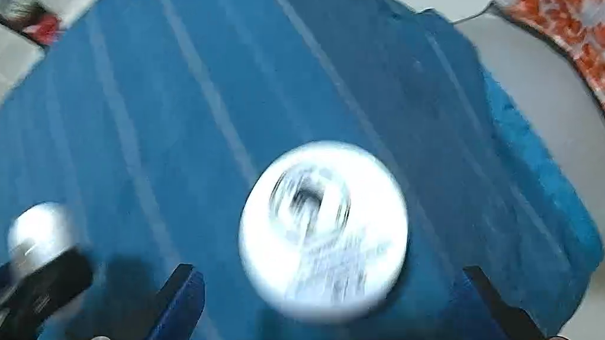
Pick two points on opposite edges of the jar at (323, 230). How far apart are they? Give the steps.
True size ~ 6.6 cm
Endpoints: (240, 220), (407, 241)
Size in the image = sqrt((407 - 240)**2 + (241 - 220)**2) = 168 px
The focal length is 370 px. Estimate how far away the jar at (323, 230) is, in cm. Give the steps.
Depth = focal length * true size / size in the image = 370 * 6.6 / 168 = 14.5 cm
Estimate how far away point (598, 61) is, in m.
0.363
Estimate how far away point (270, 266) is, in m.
0.134
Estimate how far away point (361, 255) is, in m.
0.130
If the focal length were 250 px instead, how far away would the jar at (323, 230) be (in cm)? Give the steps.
Depth = focal length * true size / size in the image = 250 * 6.6 / 168 = 9.8 cm
